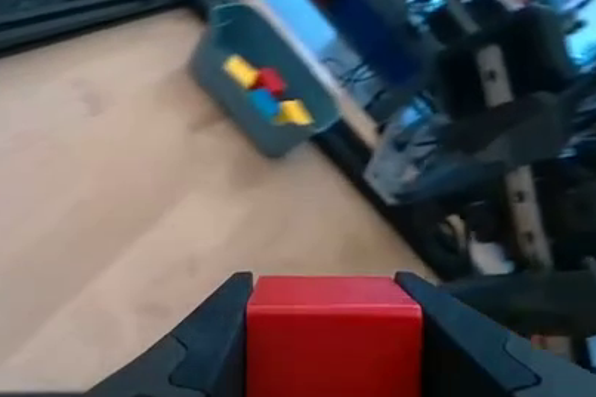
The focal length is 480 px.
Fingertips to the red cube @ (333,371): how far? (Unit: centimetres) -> approximately 2.9 cm
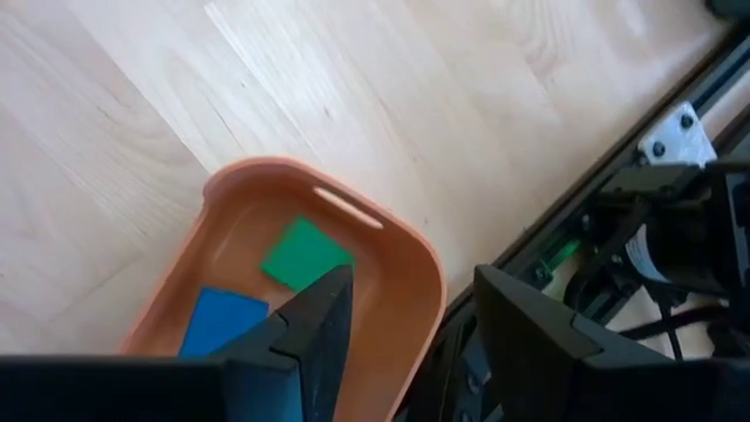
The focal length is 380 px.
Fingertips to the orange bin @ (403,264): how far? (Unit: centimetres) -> approximately 7.6 cm
